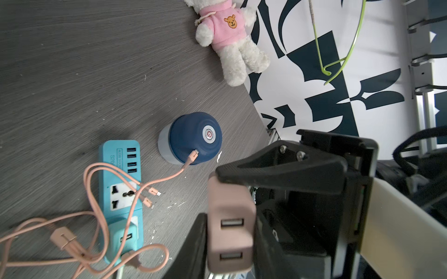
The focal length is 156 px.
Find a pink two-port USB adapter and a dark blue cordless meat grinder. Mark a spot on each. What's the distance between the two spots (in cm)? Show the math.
Pink two-port USB adapter: pixel (230, 231), depth: about 7.9 cm
Dark blue cordless meat grinder: pixel (193, 138), depth: about 24.5 cm
Offset in the image plane: about 6.8 cm
Depth offset = 24.5 - 7.9 = 16.6 cm
Distance = sqrt(offset in the image plane^2 + depth offset^2) = sqrt(6.8^2 + 16.6^2) = 17.9 cm
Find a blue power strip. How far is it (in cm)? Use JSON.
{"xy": [121, 193], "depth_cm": 22.7}
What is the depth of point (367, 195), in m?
0.10
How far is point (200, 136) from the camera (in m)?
0.25
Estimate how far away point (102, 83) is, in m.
0.26
